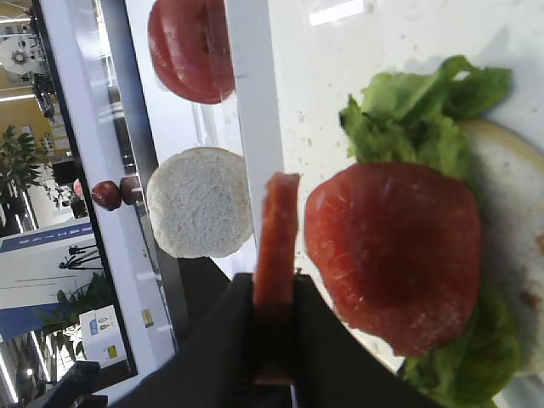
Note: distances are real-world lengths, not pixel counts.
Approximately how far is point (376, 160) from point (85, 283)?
4.105 meters

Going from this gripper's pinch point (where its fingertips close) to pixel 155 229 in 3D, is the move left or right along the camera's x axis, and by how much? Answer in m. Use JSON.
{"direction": "left", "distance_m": 0.083}

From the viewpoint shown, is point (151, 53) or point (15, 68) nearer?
point (151, 53)

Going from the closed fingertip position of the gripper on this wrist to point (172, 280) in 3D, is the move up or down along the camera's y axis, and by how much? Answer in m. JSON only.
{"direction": "down", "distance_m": 0.154}

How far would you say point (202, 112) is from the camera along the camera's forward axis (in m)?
0.406

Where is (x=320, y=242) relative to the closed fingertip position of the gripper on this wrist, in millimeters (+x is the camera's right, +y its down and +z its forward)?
(19, -4, 49)

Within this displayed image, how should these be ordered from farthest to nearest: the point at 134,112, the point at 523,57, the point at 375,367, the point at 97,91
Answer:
the point at 97,91
the point at 134,112
the point at 523,57
the point at 375,367

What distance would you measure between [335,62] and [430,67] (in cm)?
5.9

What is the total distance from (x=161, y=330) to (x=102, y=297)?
8.396 feet

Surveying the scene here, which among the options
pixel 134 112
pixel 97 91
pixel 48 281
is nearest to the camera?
pixel 134 112

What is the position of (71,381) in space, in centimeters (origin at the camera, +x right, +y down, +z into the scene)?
(-17.2, 16.1, 35.5)

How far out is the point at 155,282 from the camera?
1517 mm

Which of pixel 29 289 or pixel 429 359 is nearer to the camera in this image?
pixel 429 359

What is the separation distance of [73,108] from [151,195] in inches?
48.39

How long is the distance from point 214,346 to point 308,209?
0.342 ft

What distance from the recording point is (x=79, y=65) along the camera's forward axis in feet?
4.324

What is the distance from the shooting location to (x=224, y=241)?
0.314 meters

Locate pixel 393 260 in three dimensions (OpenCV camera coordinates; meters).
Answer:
(0.040, 0.023, 0.138)

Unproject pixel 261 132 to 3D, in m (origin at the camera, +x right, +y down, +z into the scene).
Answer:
(-0.008, -0.038, 0.267)

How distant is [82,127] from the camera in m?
1.358

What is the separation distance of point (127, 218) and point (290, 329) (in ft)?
4.664

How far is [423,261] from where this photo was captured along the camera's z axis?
129mm

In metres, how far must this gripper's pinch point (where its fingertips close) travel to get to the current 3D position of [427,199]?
0.053

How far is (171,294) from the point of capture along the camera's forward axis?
0.841 m

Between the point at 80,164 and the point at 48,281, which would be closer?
the point at 80,164

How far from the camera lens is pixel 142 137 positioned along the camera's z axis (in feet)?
2.386

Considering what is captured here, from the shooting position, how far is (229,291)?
10.3cm
